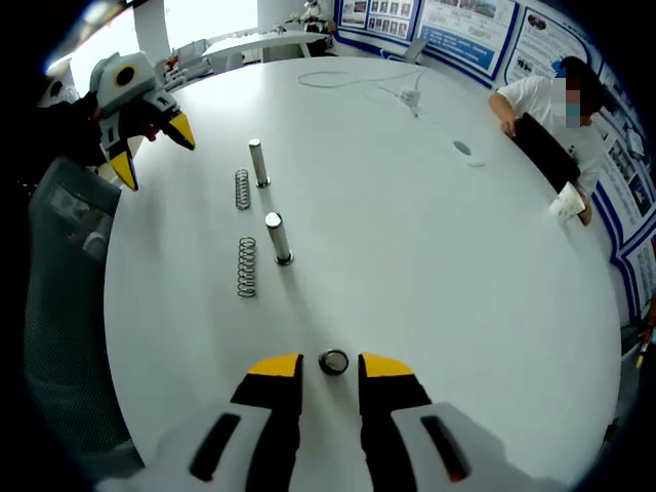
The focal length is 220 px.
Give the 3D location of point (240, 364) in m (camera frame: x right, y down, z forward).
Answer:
(-0.073, 0.089, 0.146)

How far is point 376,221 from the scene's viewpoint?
0.216 m

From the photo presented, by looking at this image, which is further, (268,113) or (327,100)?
(327,100)

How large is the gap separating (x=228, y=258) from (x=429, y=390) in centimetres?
21.7

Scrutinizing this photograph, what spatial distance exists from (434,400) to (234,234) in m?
0.243

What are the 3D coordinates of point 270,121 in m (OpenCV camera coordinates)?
(-0.102, -0.219, 0.301)

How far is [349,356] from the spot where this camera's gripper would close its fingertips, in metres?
0.038

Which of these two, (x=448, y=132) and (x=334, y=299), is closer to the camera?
(x=334, y=299)

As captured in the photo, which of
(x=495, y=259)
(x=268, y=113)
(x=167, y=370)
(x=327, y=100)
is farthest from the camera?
(x=327, y=100)

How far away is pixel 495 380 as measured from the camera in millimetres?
144

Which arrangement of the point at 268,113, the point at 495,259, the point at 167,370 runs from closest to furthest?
the point at 167,370 → the point at 495,259 → the point at 268,113

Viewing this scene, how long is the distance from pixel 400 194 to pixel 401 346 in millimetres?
167

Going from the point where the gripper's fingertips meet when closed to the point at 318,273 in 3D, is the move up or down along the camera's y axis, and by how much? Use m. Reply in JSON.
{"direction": "up", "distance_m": 0.045}

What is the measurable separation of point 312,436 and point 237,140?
0.369m

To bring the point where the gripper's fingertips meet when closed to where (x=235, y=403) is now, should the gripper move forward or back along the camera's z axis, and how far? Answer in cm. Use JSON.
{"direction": "back", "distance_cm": 6.2}

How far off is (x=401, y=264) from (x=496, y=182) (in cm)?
27.2

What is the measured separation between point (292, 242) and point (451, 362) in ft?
0.609

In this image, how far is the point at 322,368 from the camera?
15.0cm

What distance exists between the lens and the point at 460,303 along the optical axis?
0.181m

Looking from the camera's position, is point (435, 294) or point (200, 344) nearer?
point (200, 344)

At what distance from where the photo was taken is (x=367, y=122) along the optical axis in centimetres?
31.4

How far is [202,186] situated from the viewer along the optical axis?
228mm

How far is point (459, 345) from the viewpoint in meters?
0.162

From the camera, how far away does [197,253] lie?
0.187 meters

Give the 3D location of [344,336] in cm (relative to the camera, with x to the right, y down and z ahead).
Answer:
(1.0, 6.7, 16.4)

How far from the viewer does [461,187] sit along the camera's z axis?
26.0 centimetres

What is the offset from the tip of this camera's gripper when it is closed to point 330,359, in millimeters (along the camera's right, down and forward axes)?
(-5, 20, 27)
